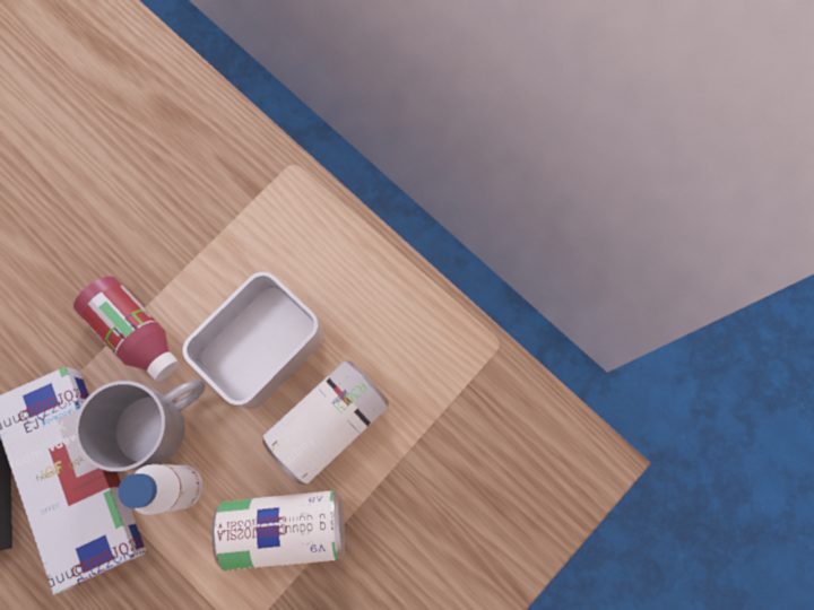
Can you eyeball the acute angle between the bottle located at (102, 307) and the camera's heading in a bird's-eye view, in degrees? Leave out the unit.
45

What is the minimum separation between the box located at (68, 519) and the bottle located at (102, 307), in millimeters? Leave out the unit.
44

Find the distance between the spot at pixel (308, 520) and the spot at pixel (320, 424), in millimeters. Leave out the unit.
91

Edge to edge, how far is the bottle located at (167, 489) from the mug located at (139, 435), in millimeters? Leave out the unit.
5

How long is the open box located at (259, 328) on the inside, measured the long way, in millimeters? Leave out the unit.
117

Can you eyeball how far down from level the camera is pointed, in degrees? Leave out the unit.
77

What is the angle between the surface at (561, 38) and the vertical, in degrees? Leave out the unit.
0

